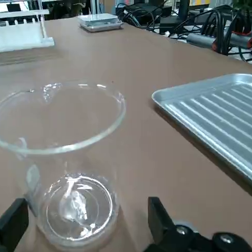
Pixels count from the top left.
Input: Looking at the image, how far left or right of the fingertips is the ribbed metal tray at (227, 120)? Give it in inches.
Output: Just about 6.7 inches right.
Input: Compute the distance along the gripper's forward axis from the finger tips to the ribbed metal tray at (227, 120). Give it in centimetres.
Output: 11.2 centimetres forward.
